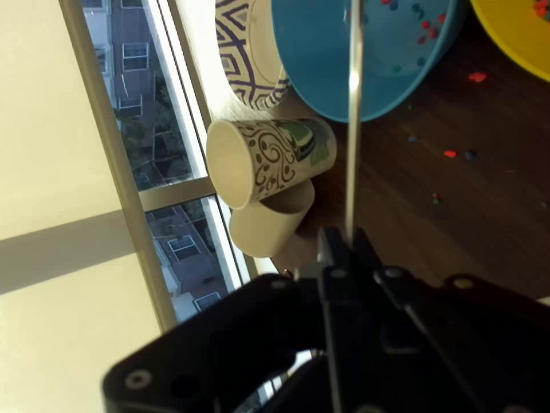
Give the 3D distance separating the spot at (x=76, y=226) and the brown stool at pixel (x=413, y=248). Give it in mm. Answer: Not in this picture.
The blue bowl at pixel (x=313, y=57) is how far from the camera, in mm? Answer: 361
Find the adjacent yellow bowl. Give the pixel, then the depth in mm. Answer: (x=539, y=54), 211 millimetres
